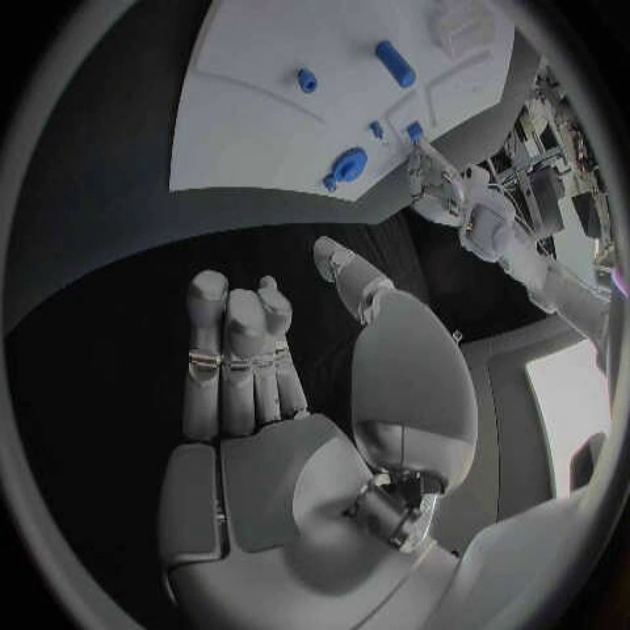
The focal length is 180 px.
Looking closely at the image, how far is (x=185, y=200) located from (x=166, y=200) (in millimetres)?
25

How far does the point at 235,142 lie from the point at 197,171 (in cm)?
4.6

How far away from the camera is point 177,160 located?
11.2cm

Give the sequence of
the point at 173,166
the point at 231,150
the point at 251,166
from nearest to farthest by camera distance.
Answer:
the point at 173,166
the point at 231,150
the point at 251,166

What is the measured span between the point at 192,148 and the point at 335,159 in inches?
7.74

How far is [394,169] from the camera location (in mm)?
328

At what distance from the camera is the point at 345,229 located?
111.4 cm

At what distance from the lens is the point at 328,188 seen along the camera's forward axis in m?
0.265

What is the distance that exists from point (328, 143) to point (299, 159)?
42mm

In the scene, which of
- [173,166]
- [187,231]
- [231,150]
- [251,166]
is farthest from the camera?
[187,231]

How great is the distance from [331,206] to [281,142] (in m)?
0.258

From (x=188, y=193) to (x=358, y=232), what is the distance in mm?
1254

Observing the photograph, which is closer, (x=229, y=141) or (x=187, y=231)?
(x=229, y=141)

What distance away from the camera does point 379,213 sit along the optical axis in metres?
0.622

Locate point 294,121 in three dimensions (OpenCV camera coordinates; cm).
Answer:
(-1.5, -16.0, 14.0)

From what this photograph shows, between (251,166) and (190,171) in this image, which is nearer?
(190,171)

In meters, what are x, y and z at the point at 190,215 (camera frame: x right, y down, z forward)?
(-0.161, -0.108, 0.193)

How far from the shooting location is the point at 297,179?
23.6cm

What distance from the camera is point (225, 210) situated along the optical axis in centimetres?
22.7

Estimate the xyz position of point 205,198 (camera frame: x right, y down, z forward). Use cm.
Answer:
(-13.3, -11.9, 18.4)

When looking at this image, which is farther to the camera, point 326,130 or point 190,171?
point 326,130

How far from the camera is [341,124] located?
163 mm

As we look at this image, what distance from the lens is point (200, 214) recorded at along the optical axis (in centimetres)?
20.2
